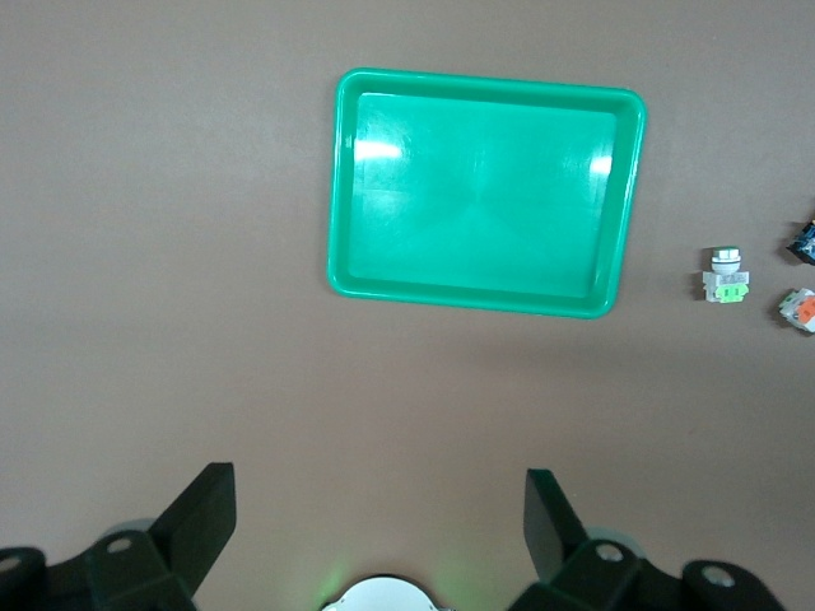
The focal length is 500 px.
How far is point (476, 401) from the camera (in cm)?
63.3
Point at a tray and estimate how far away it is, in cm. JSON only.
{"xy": [481, 191], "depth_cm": 57.4}
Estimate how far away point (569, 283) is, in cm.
59.3
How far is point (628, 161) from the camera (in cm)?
54.1
